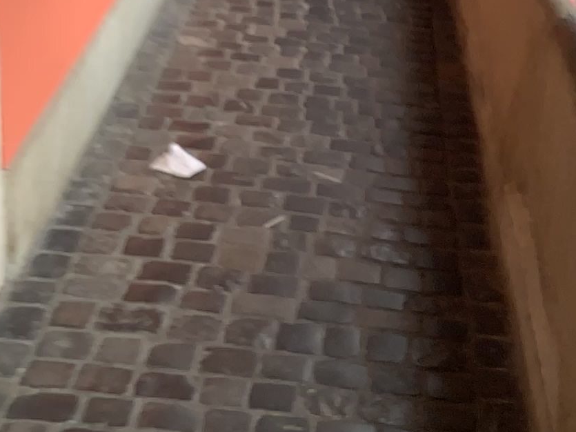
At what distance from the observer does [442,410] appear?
2111 mm

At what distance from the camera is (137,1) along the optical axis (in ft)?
11.4

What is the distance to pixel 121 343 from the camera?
2231 millimetres

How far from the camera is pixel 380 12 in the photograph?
419 cm

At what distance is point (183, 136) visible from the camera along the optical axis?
10.2ft

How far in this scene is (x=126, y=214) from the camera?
2696 millimetres

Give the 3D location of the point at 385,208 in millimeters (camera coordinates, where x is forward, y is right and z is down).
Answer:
(2817, 249, -18)

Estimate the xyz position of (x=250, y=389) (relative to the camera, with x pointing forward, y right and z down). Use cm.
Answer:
(212, -7, 33)

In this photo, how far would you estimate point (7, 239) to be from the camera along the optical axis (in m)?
2.29

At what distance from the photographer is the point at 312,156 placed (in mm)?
3057

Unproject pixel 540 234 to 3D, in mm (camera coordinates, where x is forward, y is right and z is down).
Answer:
(2261, 522, 40)

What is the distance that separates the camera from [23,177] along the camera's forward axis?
7.63 feet
